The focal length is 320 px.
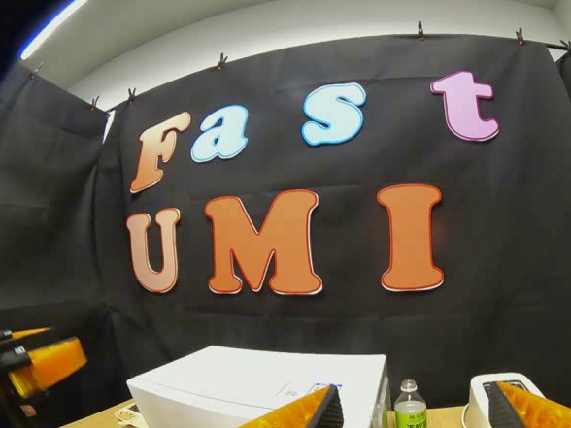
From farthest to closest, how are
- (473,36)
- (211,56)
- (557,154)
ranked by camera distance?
(211,56)
(473,36)
(557,154)

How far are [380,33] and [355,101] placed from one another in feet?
1.433

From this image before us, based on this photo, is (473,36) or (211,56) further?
(211,56)

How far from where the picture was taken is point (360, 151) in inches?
32.97

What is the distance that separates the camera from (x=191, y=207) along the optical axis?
0.980 meters

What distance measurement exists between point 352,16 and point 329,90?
524 mm

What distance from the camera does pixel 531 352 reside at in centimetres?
54.9

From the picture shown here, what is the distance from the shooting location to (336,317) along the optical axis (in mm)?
776

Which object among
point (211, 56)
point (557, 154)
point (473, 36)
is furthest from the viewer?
point (211, 56)

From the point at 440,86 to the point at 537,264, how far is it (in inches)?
26.54

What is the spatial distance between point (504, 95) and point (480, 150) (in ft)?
0.868

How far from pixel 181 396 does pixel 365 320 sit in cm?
52.8

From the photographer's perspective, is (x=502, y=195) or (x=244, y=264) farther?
(x=244, y=264)

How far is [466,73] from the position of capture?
791 mm

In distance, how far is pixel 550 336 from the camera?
536 mm

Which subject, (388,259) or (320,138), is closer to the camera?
(388,259)

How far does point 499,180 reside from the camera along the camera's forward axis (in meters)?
0.686

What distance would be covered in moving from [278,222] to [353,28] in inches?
35.73

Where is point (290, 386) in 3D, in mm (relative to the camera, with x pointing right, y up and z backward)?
(-16, -301, -427)

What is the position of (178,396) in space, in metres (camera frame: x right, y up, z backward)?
(-0.202, -0.295, -0.393)

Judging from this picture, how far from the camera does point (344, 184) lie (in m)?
0.833

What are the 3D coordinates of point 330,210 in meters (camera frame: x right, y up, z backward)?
(0.121, 0.011, -0.832)

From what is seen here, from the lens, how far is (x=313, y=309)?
0.805 metres
